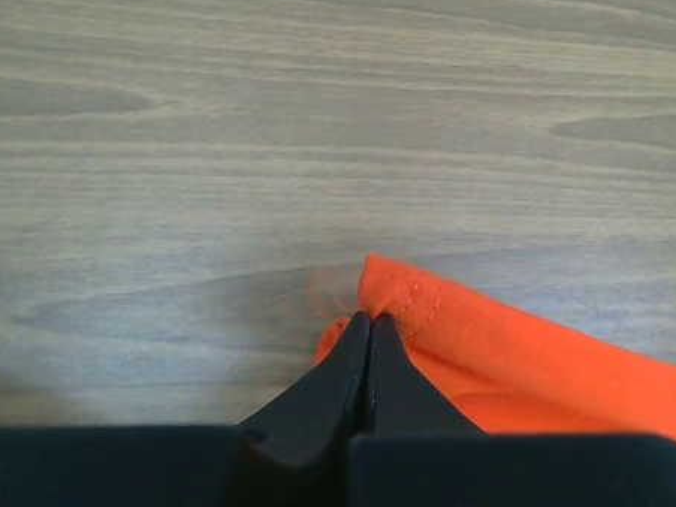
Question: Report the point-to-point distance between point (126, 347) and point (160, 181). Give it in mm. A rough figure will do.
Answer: 56 millimetres

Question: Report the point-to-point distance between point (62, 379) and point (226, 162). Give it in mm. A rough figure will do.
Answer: 87 millimetres

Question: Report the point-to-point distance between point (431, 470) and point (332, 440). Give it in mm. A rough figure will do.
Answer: 42 millimetres

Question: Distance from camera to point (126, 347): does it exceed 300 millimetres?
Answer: no

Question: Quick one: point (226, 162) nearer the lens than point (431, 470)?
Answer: no

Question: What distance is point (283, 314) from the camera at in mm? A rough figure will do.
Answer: 203 millimetres

